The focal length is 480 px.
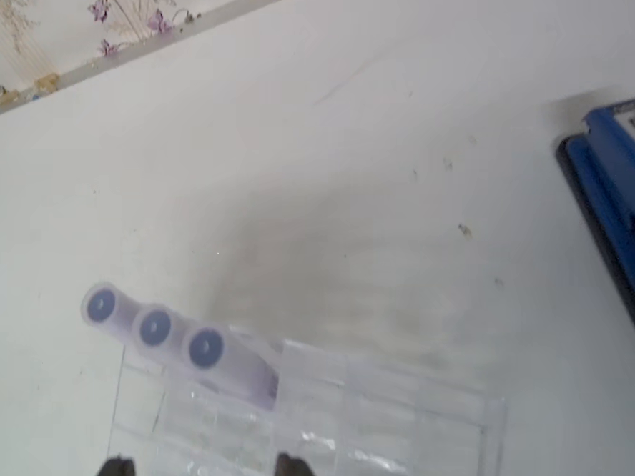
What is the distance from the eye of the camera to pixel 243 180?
1.027 feet

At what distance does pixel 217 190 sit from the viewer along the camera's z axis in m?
0.313

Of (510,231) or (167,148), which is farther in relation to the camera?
(167,148)

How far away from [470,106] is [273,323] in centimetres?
16.4

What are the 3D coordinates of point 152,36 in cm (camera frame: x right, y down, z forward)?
(-15.1, -17.4, 41.5)

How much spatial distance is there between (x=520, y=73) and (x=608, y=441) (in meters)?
0.182

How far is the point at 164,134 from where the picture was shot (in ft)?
1.118

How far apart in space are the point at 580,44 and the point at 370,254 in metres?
0.164

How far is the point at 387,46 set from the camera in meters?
0.337

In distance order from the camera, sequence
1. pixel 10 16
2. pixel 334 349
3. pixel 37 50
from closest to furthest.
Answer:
1. pixel 334 349
2. pixel 10 16
3. pixel 37 50

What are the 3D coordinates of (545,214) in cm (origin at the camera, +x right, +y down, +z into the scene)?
(10.7, -1.2, 27.6)

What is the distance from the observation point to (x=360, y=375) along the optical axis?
0.835ft

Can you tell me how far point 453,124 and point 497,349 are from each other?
121 millimetres

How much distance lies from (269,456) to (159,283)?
11.5 centimetres

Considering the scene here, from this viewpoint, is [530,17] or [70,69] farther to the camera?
[70,69]

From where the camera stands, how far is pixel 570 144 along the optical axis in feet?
0.915

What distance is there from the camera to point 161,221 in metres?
0.310

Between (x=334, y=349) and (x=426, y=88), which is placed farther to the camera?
(x=426, y=88)

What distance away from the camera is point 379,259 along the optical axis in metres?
0.278

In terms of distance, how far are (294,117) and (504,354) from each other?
175mm

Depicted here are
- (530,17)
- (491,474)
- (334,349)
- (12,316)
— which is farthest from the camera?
(530,17)

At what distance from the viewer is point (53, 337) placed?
0.287 metres

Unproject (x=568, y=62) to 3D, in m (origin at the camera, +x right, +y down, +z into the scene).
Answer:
(0.134, -0.093, 0.309)
